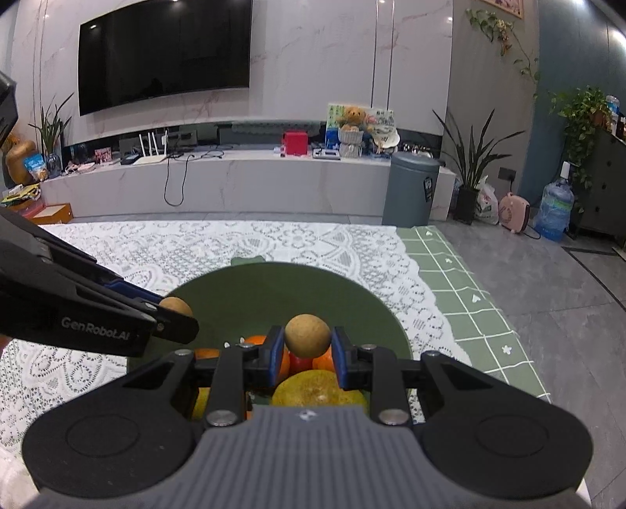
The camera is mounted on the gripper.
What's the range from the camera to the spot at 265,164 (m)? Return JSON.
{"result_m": 1.47}
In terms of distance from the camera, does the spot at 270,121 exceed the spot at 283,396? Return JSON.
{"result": true}
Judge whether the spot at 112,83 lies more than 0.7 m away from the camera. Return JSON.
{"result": true}
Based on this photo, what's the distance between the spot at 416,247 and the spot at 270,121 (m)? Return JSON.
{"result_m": 1.45}
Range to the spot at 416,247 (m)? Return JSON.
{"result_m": 0.48}
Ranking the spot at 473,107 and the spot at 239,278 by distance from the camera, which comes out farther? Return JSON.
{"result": "spot at 473,107"}
